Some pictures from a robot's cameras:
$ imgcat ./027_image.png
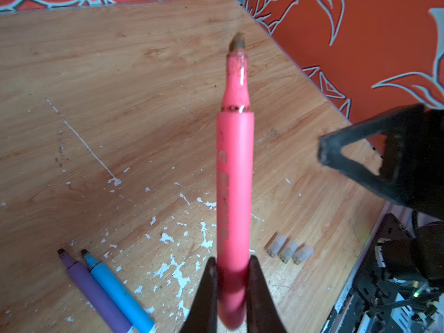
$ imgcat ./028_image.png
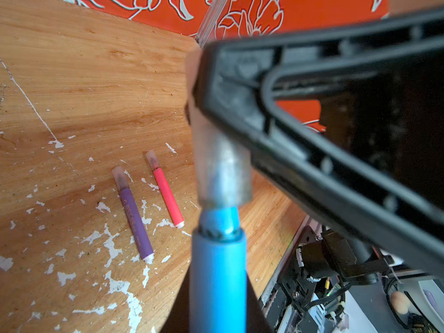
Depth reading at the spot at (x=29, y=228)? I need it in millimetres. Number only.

194

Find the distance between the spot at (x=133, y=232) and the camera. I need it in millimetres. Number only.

247

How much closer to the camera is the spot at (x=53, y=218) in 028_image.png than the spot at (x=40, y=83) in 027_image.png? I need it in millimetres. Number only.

97

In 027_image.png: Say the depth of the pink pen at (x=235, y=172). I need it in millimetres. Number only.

73

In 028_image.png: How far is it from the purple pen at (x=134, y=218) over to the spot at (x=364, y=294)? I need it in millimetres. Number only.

594

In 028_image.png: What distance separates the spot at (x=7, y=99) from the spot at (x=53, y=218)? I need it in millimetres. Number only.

176

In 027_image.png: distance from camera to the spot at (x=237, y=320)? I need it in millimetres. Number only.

89

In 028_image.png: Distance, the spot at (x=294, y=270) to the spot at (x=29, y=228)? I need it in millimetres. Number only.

426

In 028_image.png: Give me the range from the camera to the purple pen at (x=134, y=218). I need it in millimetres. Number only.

251

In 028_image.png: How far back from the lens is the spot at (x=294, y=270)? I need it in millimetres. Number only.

391

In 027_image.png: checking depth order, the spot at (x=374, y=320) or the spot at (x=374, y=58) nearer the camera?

spot at (x=374, y=320)

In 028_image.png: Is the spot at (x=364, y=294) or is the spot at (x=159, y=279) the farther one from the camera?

spot at (x=364, y=294)

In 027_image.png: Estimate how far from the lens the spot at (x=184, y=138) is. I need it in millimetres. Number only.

340

